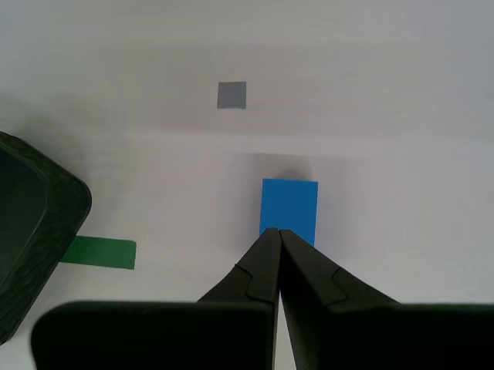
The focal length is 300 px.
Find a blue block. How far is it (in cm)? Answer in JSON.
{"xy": [289, 206], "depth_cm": 21.4}
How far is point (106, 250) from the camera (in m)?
0.272
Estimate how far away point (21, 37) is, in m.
0.295
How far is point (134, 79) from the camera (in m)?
0.278
